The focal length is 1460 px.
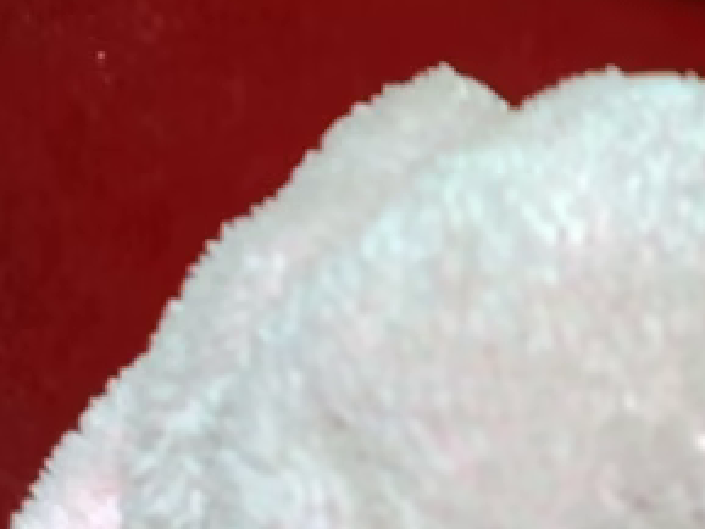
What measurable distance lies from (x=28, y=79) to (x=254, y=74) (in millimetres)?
34

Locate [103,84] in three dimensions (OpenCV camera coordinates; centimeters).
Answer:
(-3.8, -2.8, 22.7)

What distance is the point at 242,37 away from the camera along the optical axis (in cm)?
22.9

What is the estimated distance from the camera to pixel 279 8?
0.755 ft

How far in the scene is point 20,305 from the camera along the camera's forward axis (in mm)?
226

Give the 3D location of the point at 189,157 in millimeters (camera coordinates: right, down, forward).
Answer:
(-25, -17, 229)

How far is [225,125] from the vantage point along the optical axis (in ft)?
0.75

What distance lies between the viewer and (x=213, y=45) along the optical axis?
22.9 centimetres

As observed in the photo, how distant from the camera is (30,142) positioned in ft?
0.74

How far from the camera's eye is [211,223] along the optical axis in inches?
9.05

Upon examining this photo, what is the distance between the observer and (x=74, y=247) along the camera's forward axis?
22.7 cm

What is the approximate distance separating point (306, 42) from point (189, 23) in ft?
0.06

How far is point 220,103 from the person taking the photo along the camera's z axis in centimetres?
22.9

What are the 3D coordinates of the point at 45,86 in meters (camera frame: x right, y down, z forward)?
(-0.047, -0.027, 0.226)
